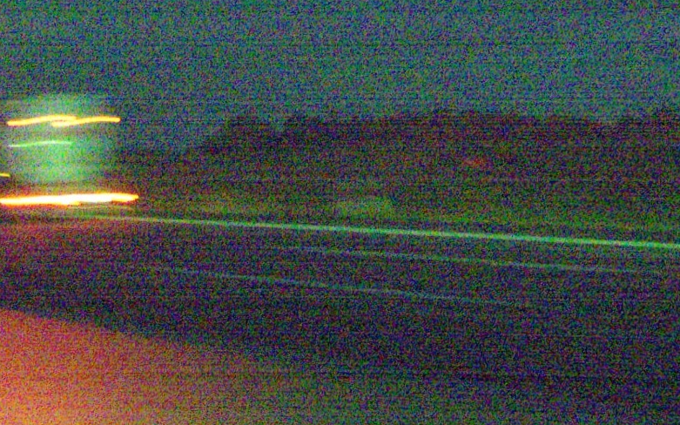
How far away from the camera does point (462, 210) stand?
2266 cm

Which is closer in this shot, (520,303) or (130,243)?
(520,303)

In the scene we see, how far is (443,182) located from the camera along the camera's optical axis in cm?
2855

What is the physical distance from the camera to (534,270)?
41.9ft

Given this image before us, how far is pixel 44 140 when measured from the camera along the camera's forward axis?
2161 centimetres

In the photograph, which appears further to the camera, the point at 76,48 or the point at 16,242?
the point at 76,48

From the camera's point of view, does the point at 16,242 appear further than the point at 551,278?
Yes

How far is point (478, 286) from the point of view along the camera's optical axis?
1113 cm

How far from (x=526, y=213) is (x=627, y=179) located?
321 cm

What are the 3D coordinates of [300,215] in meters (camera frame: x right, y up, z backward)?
(-1.18, -0.09, -24.95)

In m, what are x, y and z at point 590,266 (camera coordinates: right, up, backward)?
(3.56, -0.74, -13.13)

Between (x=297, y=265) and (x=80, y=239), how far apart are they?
652 cm

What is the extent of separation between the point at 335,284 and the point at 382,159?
22.4 m

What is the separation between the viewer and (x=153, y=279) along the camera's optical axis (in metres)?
11.8

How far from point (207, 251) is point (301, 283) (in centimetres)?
464

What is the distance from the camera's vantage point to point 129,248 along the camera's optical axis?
16.0 metres

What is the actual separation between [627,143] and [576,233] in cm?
1513

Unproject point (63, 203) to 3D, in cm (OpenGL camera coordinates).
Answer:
(-705, 21, -2149)

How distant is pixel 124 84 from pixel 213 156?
61.8 feet

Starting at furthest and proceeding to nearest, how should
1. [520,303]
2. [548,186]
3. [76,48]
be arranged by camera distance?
1. [548,186]
2. [76,48]
3. [520,303]

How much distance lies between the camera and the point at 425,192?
1110 inches

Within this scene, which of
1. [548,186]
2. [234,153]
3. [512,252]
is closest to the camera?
[512,252]

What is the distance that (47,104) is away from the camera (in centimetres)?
2204
